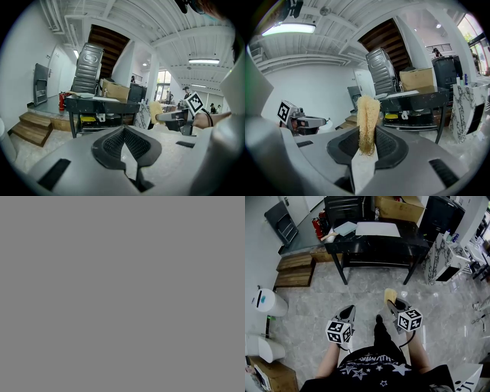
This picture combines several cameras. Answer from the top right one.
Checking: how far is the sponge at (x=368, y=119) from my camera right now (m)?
~0.10 meters.
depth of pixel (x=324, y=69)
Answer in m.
~1.79 meters.
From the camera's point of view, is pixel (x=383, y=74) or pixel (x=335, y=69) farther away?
Pixel (x=335, y=69).
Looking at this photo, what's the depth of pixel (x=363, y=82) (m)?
~3.46 meters.
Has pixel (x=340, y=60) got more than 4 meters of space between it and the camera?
No.
